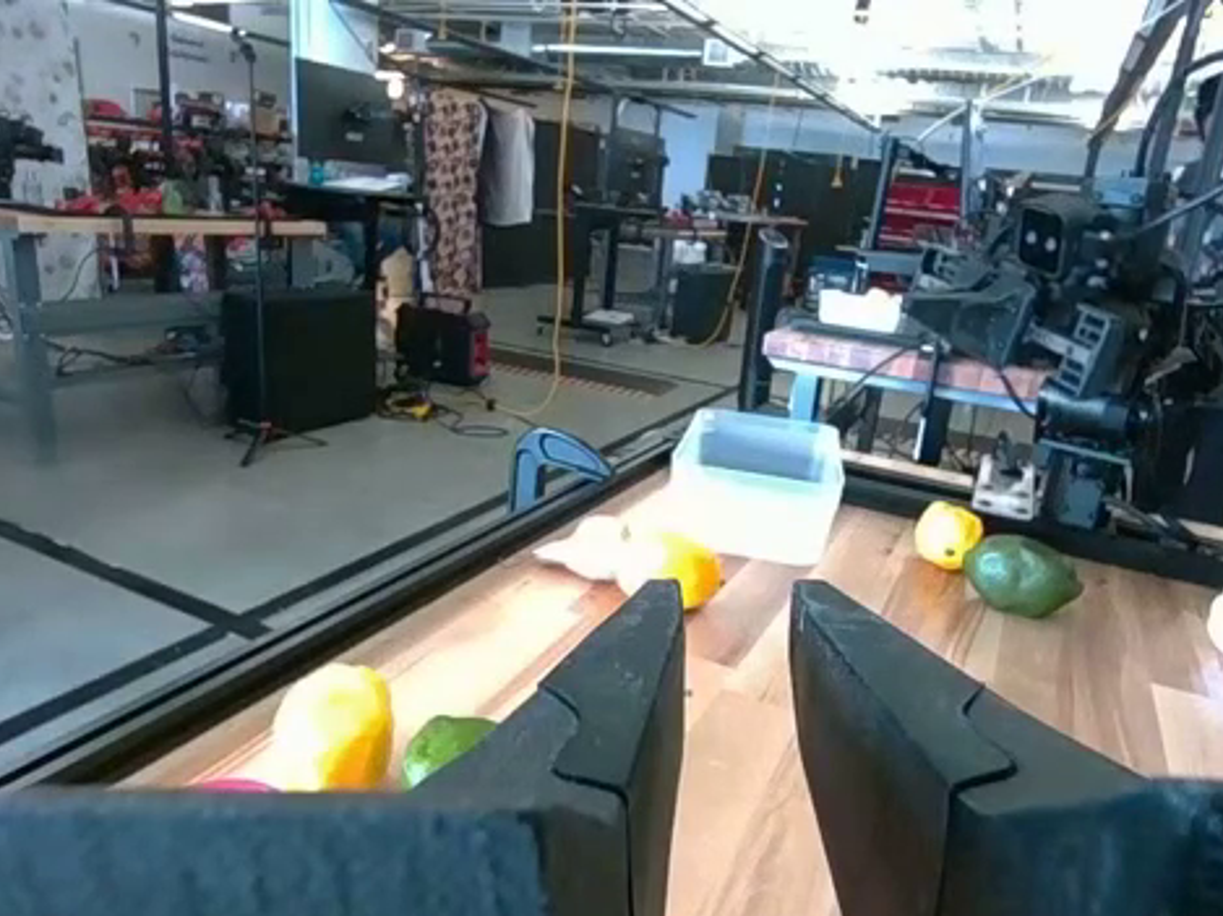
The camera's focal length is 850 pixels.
the depth move for the yellow lemon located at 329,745 to reach the green fruit located at 1023,578, relative to the camera, is farther
Which way the green fruit located at 1023,578 moves to reach the yellow lemon, left or right in the image: left.
the on-screen vertical direction for getting the green fruit located at 1023,578 to the yellow lemon is down
